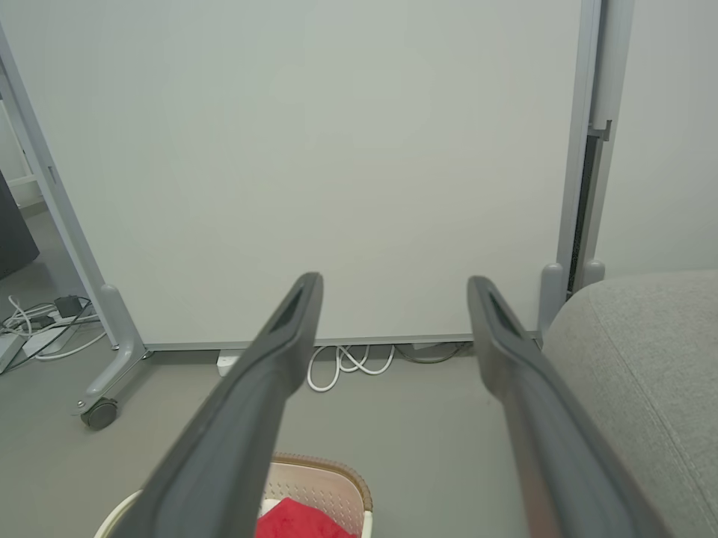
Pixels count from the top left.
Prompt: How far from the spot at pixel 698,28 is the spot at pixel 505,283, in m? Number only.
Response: 0.504

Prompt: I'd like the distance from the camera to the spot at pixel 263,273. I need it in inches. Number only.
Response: 30.6

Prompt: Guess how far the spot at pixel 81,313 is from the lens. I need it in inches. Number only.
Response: 48.8

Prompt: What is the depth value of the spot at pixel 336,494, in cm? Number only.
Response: 46.6

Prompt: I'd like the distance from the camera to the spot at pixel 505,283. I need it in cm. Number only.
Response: 70.5

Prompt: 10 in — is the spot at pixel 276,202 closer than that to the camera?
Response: no

